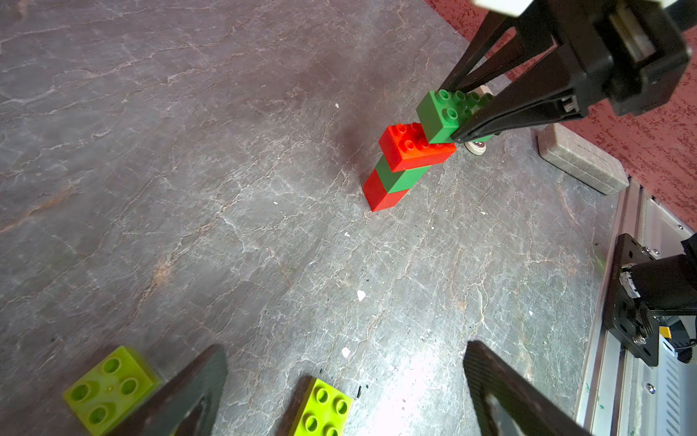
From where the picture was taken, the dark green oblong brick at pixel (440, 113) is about 18 centimeters away.
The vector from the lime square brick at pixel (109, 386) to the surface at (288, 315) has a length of 11 centimeters.
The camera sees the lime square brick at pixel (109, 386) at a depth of 14 centimeters.
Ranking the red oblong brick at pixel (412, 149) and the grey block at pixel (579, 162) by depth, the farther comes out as the grey block.
